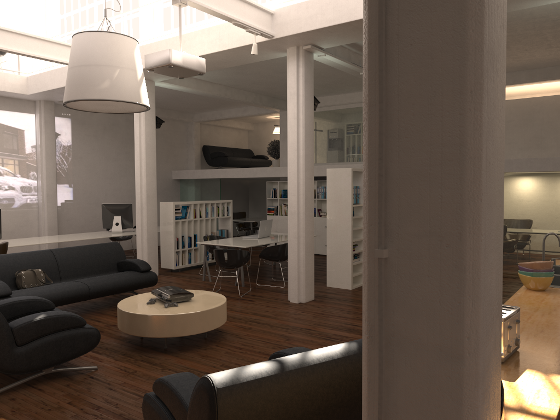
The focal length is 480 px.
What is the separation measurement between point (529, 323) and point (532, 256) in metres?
9.56

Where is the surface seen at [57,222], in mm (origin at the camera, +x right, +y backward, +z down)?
(-7049, -15379, 390)

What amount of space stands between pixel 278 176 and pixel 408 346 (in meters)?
15.0

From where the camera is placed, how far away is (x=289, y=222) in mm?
9667

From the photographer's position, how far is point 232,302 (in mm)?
9694

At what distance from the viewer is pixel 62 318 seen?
5.74 metres

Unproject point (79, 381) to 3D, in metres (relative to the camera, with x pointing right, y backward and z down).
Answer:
(-2.38, -5.76, 2.04)

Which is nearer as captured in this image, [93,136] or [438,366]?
[438,366]

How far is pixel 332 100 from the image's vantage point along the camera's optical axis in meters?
16.2

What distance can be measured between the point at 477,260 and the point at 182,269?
12.6 m

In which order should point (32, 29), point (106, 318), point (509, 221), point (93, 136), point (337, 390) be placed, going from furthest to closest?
1. point (93, 136)
2. point (32, 29)
3. point (509, 221)
4. point (106, 318)
5. point (337, 390)

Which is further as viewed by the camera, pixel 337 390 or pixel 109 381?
pixel 109 381

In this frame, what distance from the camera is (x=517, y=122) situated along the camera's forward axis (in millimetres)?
13448

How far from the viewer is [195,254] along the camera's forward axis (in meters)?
13.7

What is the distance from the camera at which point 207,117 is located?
19558mm

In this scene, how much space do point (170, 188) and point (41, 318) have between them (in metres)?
14.2

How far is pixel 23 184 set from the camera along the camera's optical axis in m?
14.8

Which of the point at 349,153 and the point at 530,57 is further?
the point at 349,153

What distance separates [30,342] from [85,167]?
12.0 m

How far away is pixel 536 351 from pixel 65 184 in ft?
50.8

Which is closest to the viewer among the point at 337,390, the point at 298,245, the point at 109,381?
the point at 337,390

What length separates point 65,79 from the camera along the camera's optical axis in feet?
41.9

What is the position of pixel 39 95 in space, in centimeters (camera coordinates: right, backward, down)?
(-700, -1412, -334)
